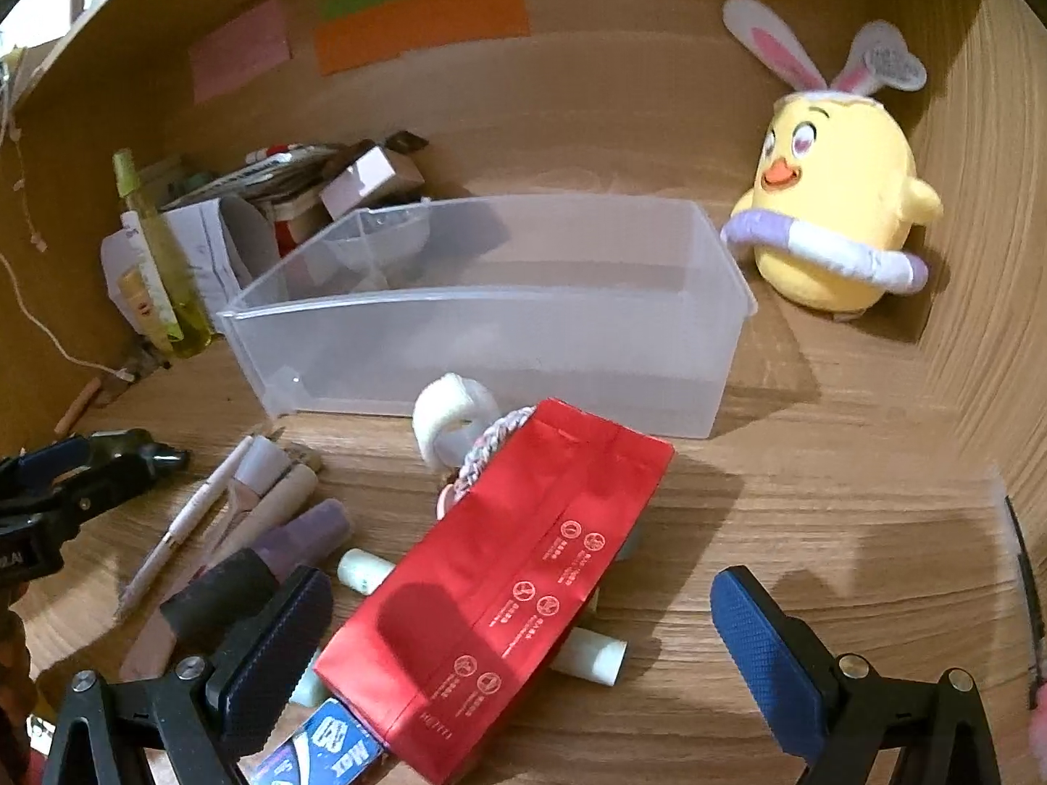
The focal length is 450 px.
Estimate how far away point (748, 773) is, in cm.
10.0
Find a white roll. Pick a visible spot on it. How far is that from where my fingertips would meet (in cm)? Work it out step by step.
Where the fingertips would meet: pixel (524, 570), depth: about 12.9 cm
White roll: pixel (454, 408), depth: about 17.8 cm
Ahead = object depth - fingertip depth = 17.8 - 12.9 = 4.9 cm
Right of the fingertips: about -2.7 cm
Down from the fingertips: about -5.2 cm
Total distance = sqrt(ahead^2 + right^2 + down^2) = sqrt(4.9^2 + (-2.7)^2 + (-5.2)^2) = 7.6 cm
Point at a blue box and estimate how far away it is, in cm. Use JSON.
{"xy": [330, 751], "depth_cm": 11.0}
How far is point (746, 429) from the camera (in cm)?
20.5
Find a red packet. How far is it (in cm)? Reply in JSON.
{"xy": [430, 662], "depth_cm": 11.3}
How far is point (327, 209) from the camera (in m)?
0.333
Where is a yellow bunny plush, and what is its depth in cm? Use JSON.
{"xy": [832, 205], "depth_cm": 20.2}
